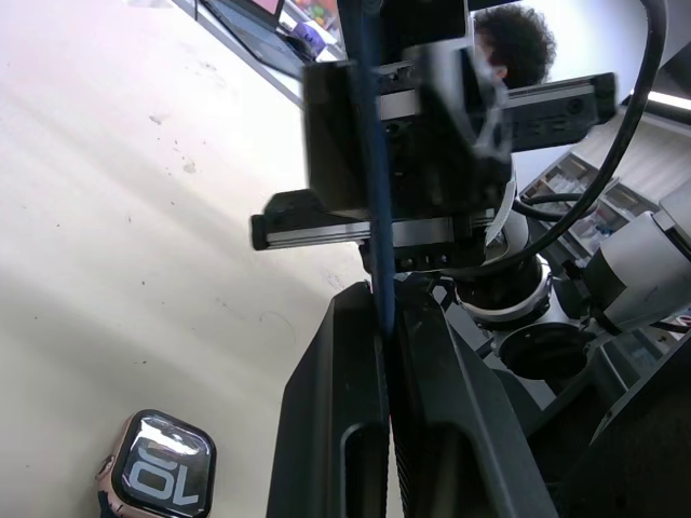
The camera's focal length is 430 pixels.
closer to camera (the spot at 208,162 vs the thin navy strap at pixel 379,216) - The thin navy strap at pixel 379,216
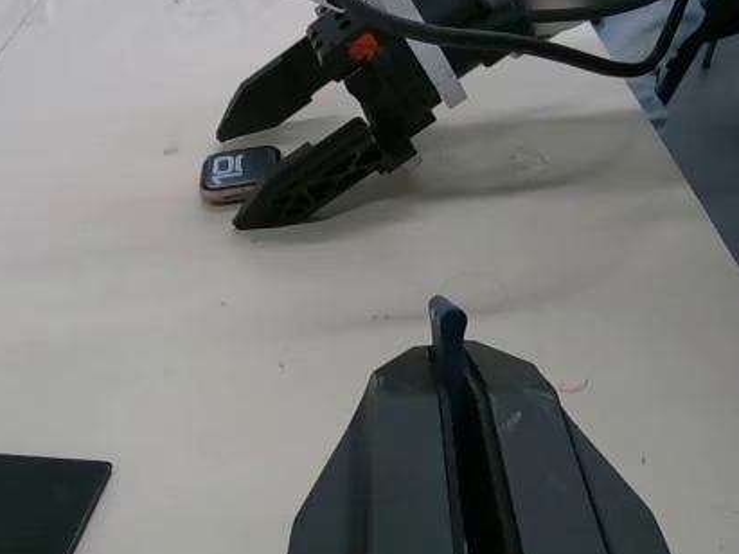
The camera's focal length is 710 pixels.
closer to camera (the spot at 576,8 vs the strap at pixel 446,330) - The strap at pixel 446,330
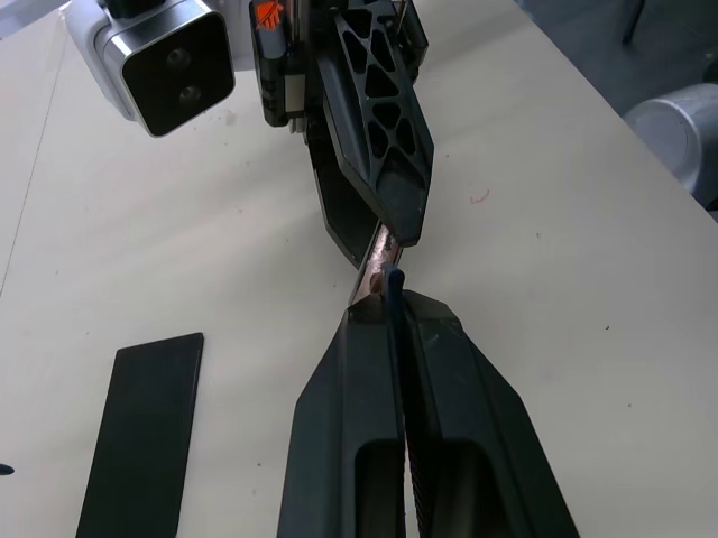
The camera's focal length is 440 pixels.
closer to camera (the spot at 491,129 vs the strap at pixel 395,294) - The strap at pixel 395,294
